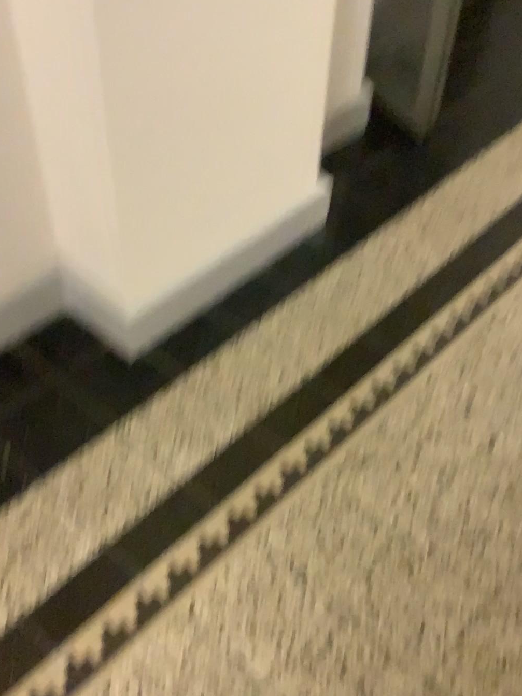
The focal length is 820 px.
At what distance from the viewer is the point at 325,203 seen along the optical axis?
2.17 meters

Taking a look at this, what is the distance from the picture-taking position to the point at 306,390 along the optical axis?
1.92 m

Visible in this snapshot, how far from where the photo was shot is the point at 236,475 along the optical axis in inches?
69.0

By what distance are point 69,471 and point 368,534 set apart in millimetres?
634

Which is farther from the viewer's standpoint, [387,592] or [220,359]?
[220,359]

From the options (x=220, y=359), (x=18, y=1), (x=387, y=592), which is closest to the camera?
(x=18, y=1)

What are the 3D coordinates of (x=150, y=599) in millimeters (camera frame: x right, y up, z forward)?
(-199, -455, 1463)

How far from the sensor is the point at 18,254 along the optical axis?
1811 millimetres

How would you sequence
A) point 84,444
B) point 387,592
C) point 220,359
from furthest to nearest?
1. point 220,359
2. point 84,444
3. point 387,592

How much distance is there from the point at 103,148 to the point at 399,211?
88 centimetres

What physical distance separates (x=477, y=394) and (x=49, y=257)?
39.9 inches

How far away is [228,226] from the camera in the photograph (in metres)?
1.95

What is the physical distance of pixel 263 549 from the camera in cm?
159

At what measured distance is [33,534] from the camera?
5.17ft

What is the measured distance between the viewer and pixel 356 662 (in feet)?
4.62

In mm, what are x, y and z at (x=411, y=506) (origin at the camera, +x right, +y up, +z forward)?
(304, -322, 1650)

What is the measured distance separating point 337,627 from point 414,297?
2.85ft

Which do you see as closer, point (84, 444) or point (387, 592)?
point (387, 592)

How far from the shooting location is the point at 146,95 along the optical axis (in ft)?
5.12

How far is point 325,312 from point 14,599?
106 cm

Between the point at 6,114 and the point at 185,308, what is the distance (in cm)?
57

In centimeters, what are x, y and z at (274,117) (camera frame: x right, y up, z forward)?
(3, 52, 190)
